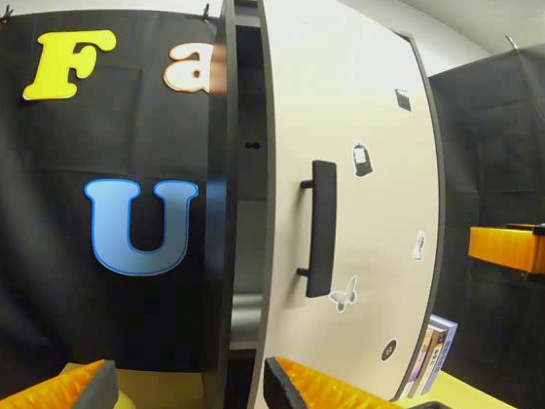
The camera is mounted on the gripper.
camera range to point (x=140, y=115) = 31.7 in
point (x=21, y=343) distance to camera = 23.8 in
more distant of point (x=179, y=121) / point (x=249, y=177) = point (x=179, y=121)
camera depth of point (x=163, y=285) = 30.7 in
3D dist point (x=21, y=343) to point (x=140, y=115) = 34.2 in
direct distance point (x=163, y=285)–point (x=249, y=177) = 16.0 in
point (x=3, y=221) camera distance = 24.0 in
